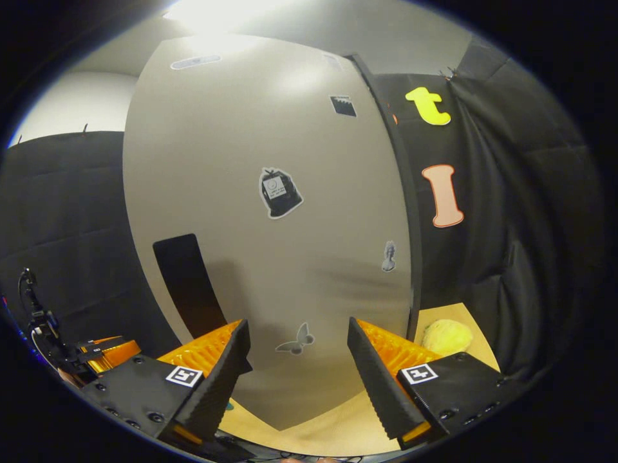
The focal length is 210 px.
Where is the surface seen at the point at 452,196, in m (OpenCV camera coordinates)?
(0.637, -0.179, 0.740)

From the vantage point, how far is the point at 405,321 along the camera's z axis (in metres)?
0.33

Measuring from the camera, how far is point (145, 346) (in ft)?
2.35

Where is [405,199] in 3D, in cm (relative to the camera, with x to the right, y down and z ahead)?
(15.0, -5.7, 29.0)

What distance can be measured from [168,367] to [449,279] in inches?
41.14

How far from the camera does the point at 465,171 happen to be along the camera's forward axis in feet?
2.32

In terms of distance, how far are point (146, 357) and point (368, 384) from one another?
0.12 metres

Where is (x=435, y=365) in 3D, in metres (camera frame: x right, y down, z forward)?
(0.061, 0.070, 0.062)

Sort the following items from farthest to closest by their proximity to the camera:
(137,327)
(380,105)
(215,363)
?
(137,327), (380,105), (215,363)

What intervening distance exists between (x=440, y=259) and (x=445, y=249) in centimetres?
5.6

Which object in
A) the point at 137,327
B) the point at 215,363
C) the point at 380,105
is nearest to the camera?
the point at 215,363

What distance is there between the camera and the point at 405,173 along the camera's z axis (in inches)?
11.10

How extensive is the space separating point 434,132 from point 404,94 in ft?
0.89

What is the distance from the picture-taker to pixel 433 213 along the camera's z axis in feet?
2.53

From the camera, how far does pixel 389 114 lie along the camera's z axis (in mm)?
265

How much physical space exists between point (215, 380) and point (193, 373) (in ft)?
0.04

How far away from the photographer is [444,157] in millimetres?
728

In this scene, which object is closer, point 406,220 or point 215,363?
point 215,363

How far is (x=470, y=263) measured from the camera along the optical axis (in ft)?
2.45

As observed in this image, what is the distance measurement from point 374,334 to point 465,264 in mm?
955

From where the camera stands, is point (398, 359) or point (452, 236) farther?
point (452, 236)

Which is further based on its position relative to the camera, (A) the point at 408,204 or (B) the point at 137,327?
(B) the point at 137,327

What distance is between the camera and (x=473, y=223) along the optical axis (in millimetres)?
725
